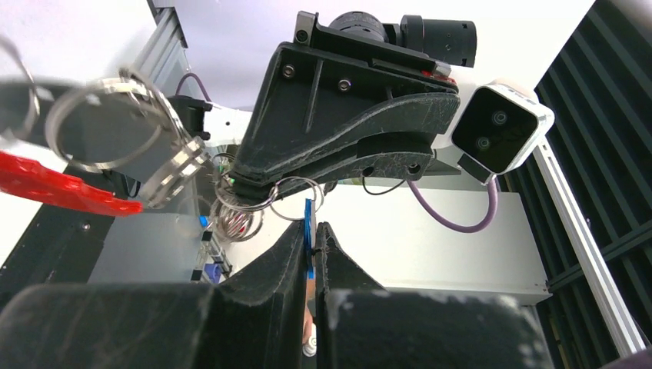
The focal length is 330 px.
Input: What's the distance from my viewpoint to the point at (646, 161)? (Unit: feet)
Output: 6.5 feet
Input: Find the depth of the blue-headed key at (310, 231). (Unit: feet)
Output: 0.4 feet
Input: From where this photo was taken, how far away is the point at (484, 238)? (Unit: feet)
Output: 9.8 feet
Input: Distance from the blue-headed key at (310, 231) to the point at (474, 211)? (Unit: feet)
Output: 10.9 feet
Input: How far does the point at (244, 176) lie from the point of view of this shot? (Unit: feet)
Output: 0.4 feet
